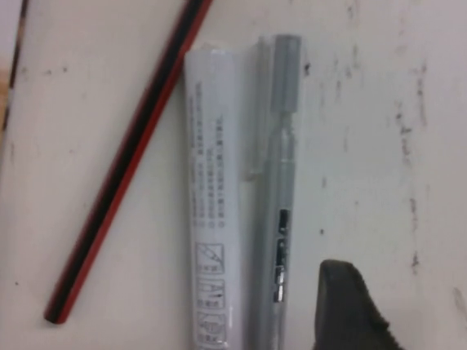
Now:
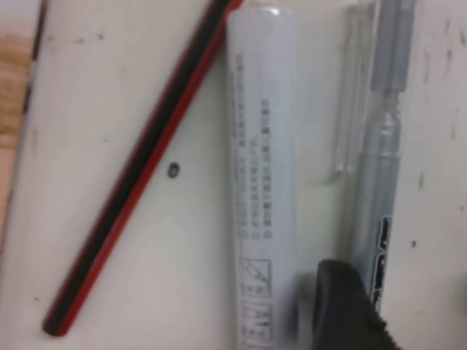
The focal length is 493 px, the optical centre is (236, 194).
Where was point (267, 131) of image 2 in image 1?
[220, 143]
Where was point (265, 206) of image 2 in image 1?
[219, 201]
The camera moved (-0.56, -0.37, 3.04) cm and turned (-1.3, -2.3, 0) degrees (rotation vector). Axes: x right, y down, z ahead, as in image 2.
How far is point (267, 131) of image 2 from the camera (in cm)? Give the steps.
Match in image 1: (220, 143)
Lens distortion: small
With the camera's turn undone = (220, 143) rotated by (1.3, 2.3, 0) degrees = (240, 132)
Disparity in x = 240 - 267 = -27 px
Pixels from centre = 240 - 236 = 4 px
Depth = (focal length × move right - pixels from centre × move ahead) / disparity = (493 × (-0.56) - 4 × 3.04) / (-27) = (-276.08 - 12.16) / (-27) = -288.24 / (-27) = 10.7 cm
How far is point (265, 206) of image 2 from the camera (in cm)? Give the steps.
Match in image 1: (219, 201)
Lens distortion: small
With the camera's turn undone = (219, 201) rotated by (1.3, 2.3, 0) degrees = (239, 190)
Disparity in x = 239 - 265 = -26 px
Pixels from centre = 239 - 236 = 3 px
Depth = (focal length × move right - pixels from centre × move ahead) / disparity = (493 × (-0.56) - 3 × 3.04) / (-26) = (-276.08 - 9.12) / (-26) = -285.2 / (-26) = 11.0 cm
